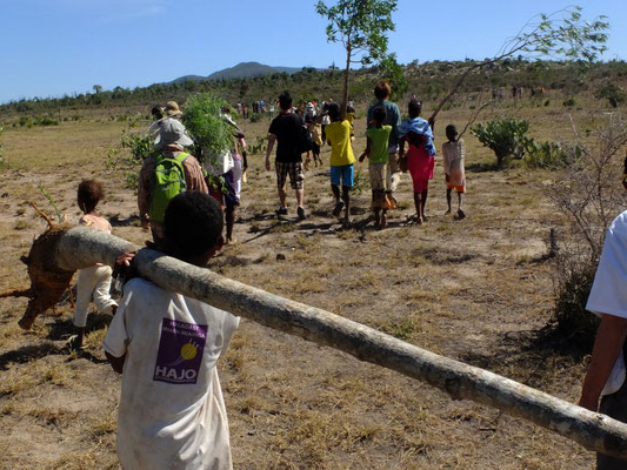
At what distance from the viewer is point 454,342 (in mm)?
5124

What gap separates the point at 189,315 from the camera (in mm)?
2210

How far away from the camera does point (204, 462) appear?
2.32m

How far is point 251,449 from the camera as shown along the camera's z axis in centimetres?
377

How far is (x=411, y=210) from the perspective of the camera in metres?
10.1

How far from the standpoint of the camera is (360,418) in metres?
4.04

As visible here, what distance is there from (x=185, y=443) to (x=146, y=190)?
313 cm

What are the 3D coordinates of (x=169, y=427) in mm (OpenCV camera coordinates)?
(-541, 725, 2208)

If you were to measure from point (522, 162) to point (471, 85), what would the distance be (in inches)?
1566

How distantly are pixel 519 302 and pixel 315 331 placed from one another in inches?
179

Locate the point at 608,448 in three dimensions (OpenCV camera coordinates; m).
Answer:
(0.80, 0.58, 1.59)

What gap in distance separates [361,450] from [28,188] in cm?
1214

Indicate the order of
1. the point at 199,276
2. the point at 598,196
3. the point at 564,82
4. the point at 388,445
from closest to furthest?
the point at 199,276 → the point at 388,445 → the point at 598,196 → the point at 564,82

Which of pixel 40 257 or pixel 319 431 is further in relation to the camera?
pixel 319 431

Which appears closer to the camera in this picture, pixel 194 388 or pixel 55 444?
pixel 194 388

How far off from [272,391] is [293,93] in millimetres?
49900

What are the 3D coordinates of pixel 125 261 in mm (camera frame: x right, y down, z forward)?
(-698, 98, 2172)

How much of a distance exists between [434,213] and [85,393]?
22.0 feet

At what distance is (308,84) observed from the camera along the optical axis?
60.9 metres

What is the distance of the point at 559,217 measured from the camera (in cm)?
906

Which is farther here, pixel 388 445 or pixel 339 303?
pixel 339 303

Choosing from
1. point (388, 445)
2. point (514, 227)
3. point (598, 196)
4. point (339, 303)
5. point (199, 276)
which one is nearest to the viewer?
point (199, 276)

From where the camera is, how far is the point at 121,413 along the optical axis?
89.4 inches
